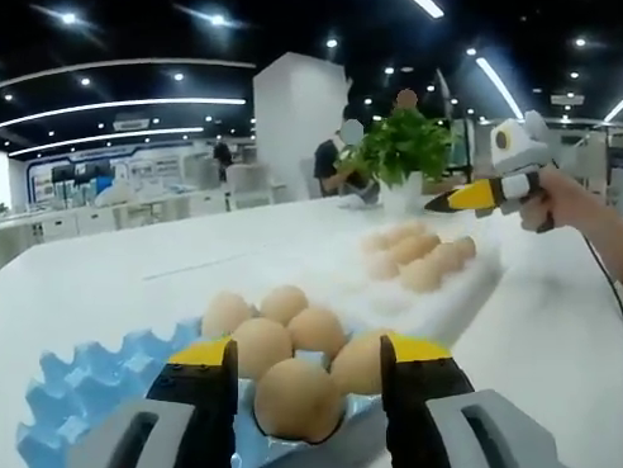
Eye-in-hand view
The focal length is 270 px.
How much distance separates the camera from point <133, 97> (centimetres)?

355.4 cm

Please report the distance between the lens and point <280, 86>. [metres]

3.281 m

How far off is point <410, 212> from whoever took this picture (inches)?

31.4 in

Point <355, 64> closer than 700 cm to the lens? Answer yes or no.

yes

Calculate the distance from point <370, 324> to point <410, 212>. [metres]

0.678 m

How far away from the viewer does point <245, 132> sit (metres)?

5.229 m

